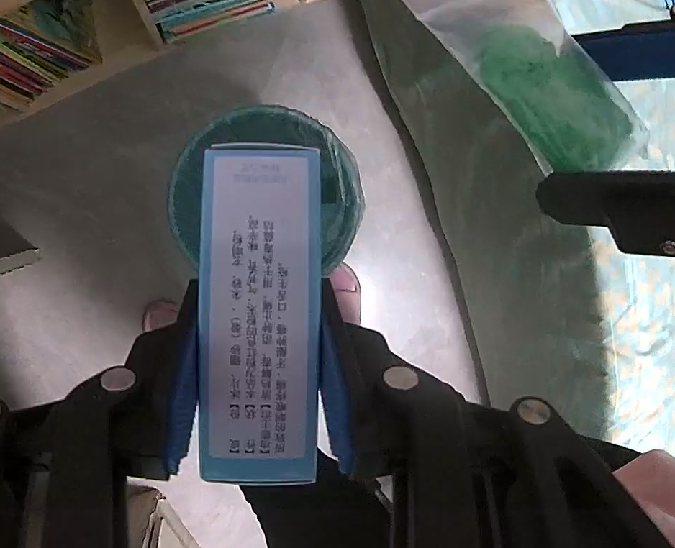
I'm trying to figure out if point x=530, y=371 or the light-blue box located at x=260, y=313 is closer to the camera. Which? Tell me briefly. Answer: Looks like the light-blue box located at x=260, y=313.
What's the distance between the grey floor located at x=85, y=176 and point x=527, y=183 (m)? Tell me briefly. Answer: Estimated: 0.729 m.
I'd like the distance from the camera to the green liner located at x=341, y=205. In m, please. Tell me briefly. Answer: Depth: 0.570 m.
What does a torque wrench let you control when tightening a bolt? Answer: The turning force applied
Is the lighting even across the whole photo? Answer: No, it is uneven, with dim areas at the left and very bright patches on the right.
what is distance of the grey floor located at x=85, y=176 to the camera
In m, please. Tell me briefly. Answer: Close to 0.700 m.
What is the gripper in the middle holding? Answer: It is holding a slim blue and white box with Chinese text on it.
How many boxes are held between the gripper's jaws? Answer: One
